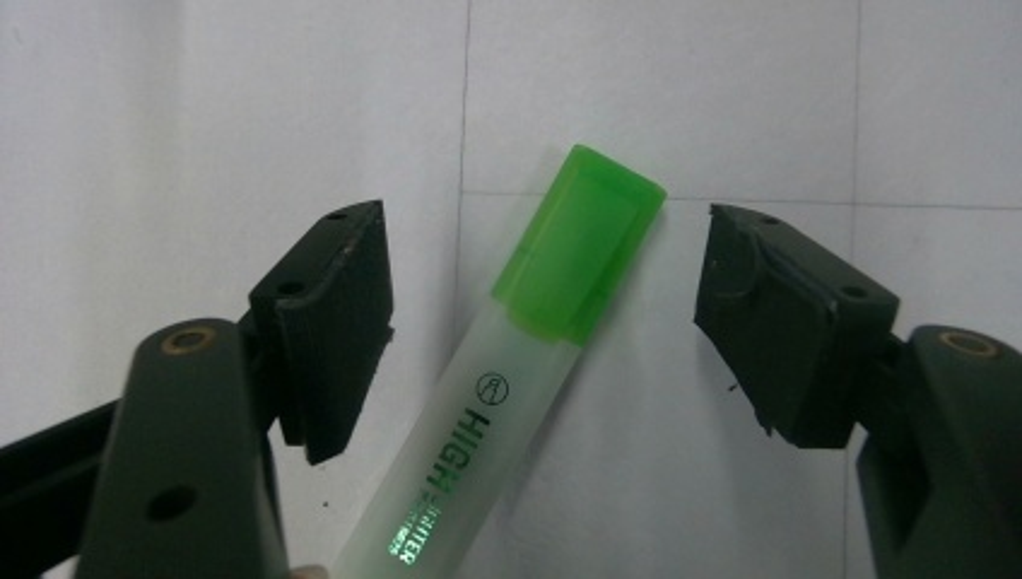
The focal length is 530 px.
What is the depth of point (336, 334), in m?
0.08
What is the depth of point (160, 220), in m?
0.14
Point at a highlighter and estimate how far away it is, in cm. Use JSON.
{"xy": [512, 372], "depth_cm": 11.6}
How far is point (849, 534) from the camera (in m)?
0.12
